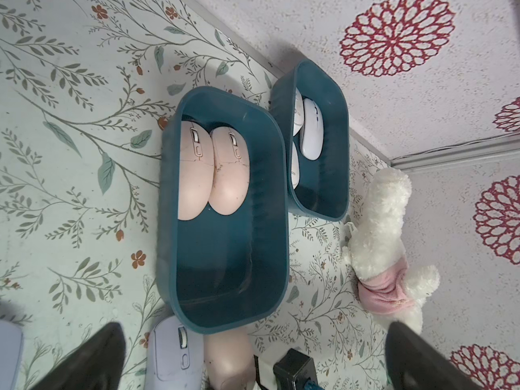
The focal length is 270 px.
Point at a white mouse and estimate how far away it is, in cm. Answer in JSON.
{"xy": [311, 137], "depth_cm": 50.4}
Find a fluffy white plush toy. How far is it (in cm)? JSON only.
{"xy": [396, 286], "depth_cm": 48.2}
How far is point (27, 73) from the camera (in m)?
0.25
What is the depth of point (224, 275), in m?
0.36
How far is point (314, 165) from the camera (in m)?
0.52
